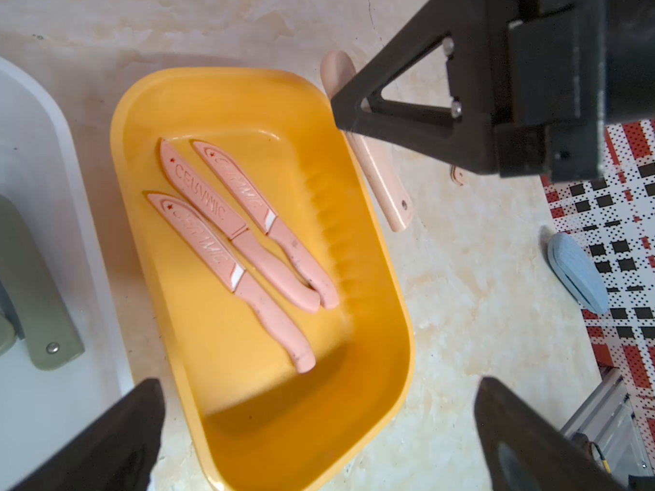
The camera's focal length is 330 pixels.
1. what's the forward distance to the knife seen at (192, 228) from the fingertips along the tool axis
Approximately 14.6 centimetres.
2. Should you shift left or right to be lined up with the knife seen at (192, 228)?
Left.
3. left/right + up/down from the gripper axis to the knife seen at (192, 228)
9.2 centimetres left; 3.0 centimetres down.
